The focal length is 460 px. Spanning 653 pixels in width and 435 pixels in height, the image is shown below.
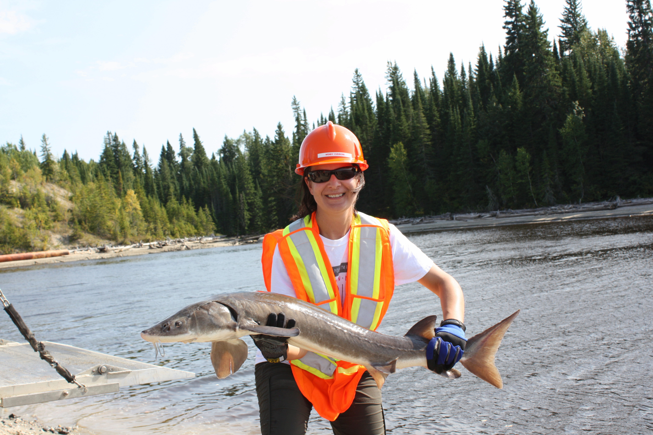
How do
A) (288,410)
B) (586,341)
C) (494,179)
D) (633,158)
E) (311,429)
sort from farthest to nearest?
1. (494,179)
2. (633,158)
3. (586,341)
4. (311,429)
5. (288,410)

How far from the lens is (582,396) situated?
16.9ft

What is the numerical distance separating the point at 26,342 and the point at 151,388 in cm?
470

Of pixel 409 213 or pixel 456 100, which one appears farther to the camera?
pixel 456 100

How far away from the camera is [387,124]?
7456 cm

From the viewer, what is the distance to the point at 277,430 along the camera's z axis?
2.45 m

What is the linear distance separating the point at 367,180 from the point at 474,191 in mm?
19607

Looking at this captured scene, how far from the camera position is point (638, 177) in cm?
4672

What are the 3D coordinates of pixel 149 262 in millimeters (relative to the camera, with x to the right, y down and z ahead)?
(-17410, 4437, 45031)

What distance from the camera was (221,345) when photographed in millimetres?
2408

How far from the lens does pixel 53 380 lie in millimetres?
5262

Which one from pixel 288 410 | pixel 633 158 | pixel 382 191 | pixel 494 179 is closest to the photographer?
pixel 288 410

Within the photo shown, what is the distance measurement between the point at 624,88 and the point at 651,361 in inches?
2251

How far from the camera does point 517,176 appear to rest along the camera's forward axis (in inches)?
2108

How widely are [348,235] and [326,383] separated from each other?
0.89 m

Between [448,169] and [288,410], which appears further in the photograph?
[448,169]

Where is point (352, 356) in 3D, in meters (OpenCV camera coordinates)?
(0.14, 0.75, 2.47)

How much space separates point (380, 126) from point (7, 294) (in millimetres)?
64949

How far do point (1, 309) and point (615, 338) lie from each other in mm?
21343

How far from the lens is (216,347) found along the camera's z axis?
2.38 metres

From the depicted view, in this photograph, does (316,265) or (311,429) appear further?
(311,429)

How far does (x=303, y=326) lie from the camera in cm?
232

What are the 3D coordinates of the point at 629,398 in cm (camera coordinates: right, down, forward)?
(331, 197, 498)
